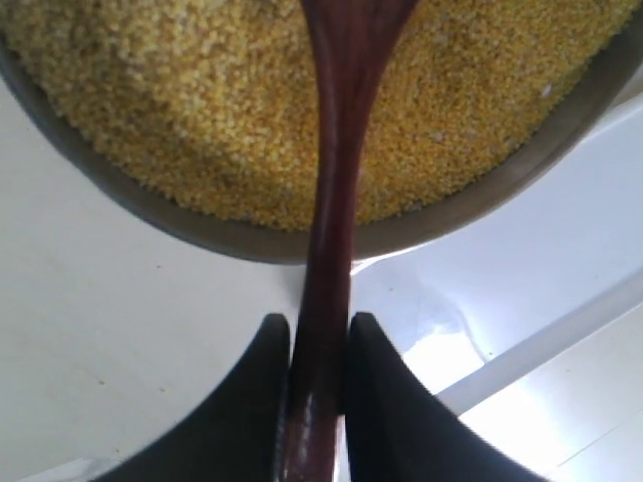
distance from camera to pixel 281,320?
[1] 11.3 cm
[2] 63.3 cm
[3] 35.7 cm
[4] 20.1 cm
[1] 11.3 cm
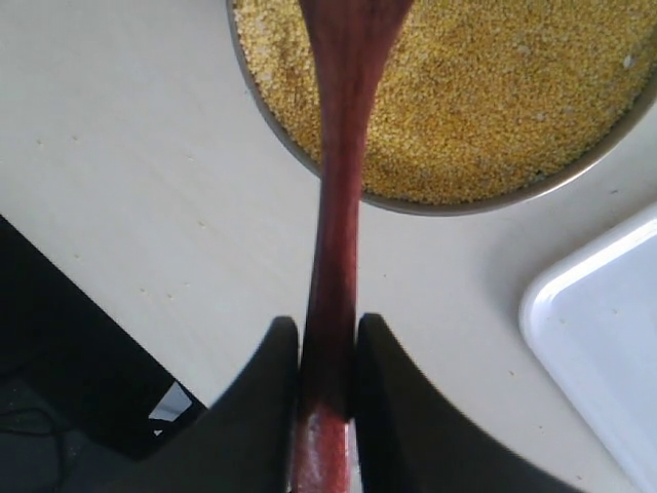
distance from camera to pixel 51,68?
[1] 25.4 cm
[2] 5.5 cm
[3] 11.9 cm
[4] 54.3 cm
[1] 25.4 cm
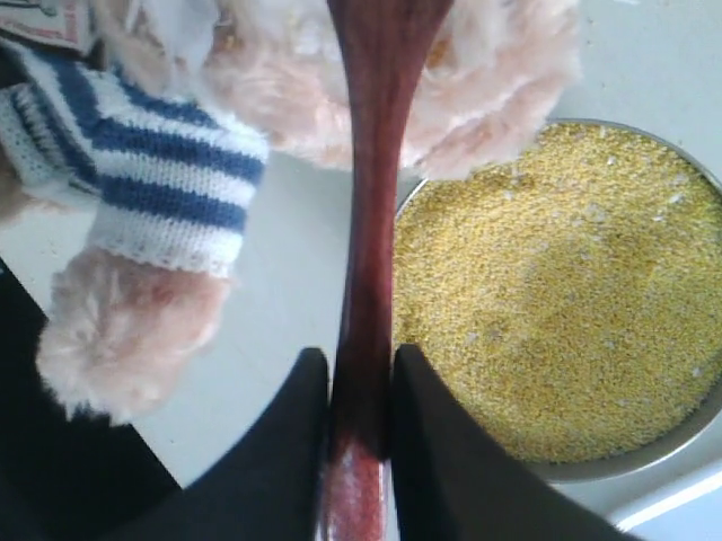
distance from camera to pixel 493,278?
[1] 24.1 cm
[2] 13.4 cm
[1] 24.1 cm
